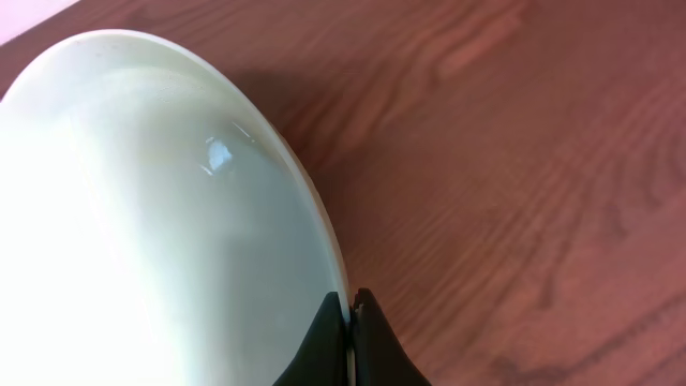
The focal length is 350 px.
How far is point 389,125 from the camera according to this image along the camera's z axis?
29.1cm

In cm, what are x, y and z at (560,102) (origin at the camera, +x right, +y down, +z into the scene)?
(17.9, -7.3, 28.1)

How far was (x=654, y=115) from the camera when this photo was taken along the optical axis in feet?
0.878

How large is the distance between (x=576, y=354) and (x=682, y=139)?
0.182 metres

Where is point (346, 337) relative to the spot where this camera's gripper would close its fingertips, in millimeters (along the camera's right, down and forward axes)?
(2, -2, -17)

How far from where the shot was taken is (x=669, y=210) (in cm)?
24.2

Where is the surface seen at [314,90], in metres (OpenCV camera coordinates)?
(-0.023, -0.091, 0.313)

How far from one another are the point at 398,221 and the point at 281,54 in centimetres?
19.7

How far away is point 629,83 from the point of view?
0.280 metres

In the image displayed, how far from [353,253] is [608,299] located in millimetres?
171

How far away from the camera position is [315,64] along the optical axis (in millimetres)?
323

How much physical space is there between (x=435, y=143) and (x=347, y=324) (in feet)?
0.739

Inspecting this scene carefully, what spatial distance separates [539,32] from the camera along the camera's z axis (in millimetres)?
307

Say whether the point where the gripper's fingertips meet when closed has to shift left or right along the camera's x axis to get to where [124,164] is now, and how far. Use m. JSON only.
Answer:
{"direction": "left", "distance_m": 0.081}

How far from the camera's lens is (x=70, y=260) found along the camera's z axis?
0.137 m

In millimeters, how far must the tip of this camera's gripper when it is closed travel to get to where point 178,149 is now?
81

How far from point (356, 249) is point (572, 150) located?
18.3cm

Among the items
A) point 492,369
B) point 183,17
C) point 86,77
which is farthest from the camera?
point 183,17

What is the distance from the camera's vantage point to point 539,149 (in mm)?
269

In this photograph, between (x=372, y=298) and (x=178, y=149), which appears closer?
(x=372, y=298)

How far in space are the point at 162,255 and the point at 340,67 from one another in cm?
24.4

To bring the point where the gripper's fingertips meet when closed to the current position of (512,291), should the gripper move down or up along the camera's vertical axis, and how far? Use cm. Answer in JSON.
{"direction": "down", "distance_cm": 3.3}

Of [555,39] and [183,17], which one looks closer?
[555,39]

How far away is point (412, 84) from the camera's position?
0.304 meters

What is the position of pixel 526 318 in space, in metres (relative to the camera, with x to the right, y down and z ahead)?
(0.123, 0.084, 0.228)

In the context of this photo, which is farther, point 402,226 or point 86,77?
point 402,226

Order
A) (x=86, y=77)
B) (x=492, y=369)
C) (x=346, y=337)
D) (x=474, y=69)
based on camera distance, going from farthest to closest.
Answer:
(x=474, y=69) > (x=492, y=369) > (x=86, y=77) > (x=346, y=337)
